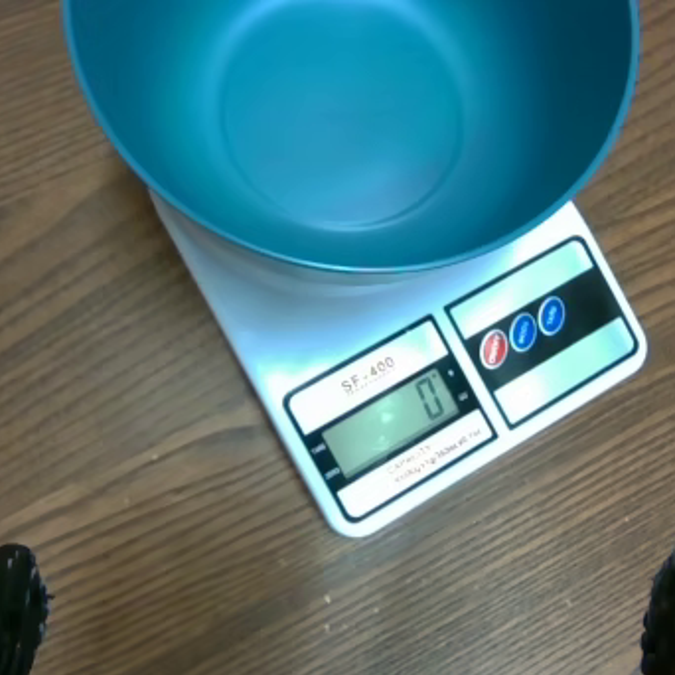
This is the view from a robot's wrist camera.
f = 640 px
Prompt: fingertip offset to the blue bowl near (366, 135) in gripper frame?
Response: right by 3 millimetres, up by 41 millimetres and forward by 184 millimetres

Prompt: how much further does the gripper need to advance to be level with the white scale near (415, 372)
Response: 150 millimetres

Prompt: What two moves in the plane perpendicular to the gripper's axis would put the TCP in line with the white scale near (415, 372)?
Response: right by 23 millimetres and down by 43 millimetres

